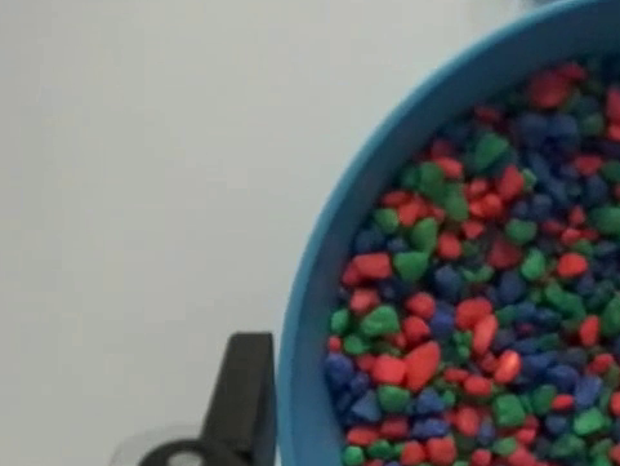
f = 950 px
**Question:** How much distance separates the camera from the point at column 201, row 60 (meters)?
**Answer:** 0.256 meters.

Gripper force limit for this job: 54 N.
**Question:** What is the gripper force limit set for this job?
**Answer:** 54 N

**Question:** How much distance separates the camera from the point at column 56, row 284 (meters)?
**Answer:** 0.263 meters.

**Question:** From the viewpoint of this shot, is the point at column 324, row 152 under 0.1 meters away?
**Answer:** No.

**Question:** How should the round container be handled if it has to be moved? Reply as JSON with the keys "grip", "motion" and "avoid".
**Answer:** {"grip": "hold it firmly by the rim or side", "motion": "move slowly and keep it level", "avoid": "tipping it and spilling what is inside"}

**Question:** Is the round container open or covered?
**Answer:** It is open at the top, with no lid over it.

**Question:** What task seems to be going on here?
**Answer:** The robot seems to be working at a container of small coloured stones, perhaps to pick up or scoop them.

**Question:** Compare the depth of the point at column 371, row 128 and the blue bowl at column 378, row 151; which is closer to the camera?
**Answer:** The blue bowl at column 378, row 151.

